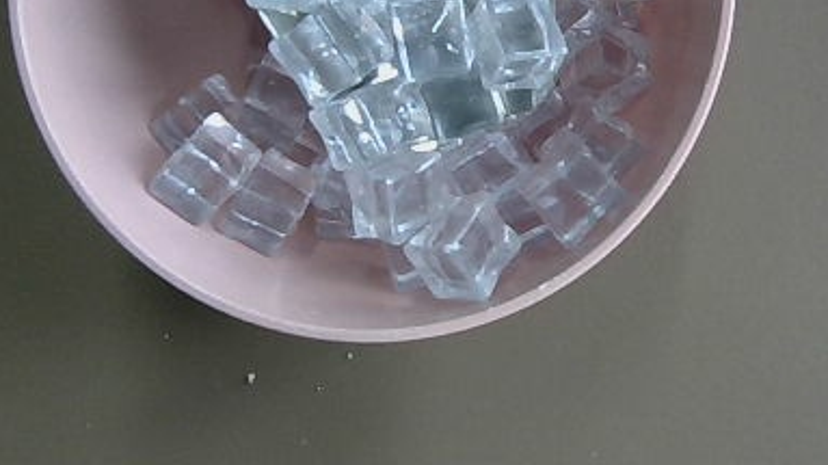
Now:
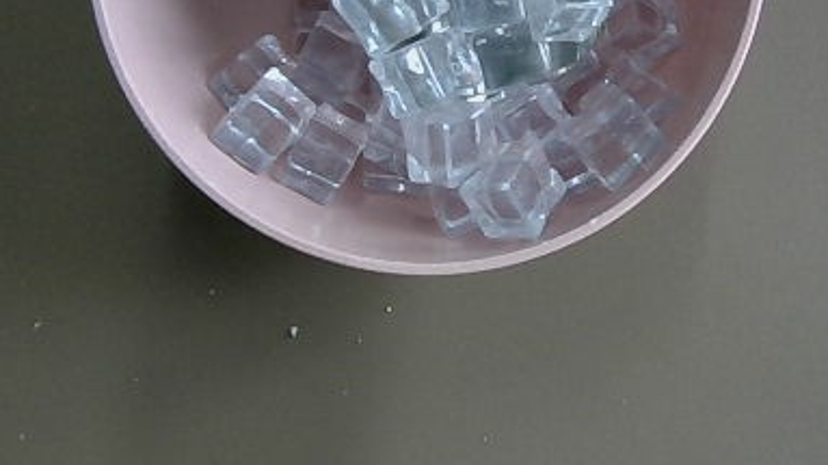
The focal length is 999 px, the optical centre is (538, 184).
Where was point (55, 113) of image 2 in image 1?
[6, 148]
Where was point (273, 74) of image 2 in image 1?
[214, 119]
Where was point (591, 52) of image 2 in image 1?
[554, 95]
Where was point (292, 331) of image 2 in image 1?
[250, 378]
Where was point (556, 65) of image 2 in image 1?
[511, 113]
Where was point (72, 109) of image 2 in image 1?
[23, 144]
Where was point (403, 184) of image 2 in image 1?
[353, 235]
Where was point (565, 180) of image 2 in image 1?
[520, 235]
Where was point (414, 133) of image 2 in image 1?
[358, 185]
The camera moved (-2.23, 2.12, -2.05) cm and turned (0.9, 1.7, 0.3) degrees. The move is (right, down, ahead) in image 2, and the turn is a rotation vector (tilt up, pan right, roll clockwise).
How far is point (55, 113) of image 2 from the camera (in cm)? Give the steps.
Same point in image 1: (6, 148)
Lens distortion: small
Without the rotation = (6, 148) rotated by (-0.9, -1.7, -0.3) degrees = (-33, 166)
Parallax in x = -33 − 55 = -88 px
Pixels from centre = -33 − 538 = -571 px
Depth = (focal length × move right − pixels from centre × move ahead) / parallax = (999 × (-2.23) − (-571) × (-2.05)) / (-88) = (-2227.77 − 1170.55) / (-88) = -3398.32 / (-88) = 38.6 cm
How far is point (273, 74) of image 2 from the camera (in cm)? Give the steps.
Same point in image 1: (214, 119)
Lens distortion: small
Without the rotation = (214, 119) rotated by (-0.9, -1.7, -0.3) degrees = (181, 136)
Parallax in x = 181 − 273 = -92 px
Pixels from centre = 181 − 538 = -357 px
Depth = (focal length × move right − pixels from centre × move ahead) / parallax = (999 × (-2.23) − (-357) × (-2.05)) / (-92) = (-2227.77 − 731.85) / (-92) = -2959.62 / (-92) = 32.2 cm
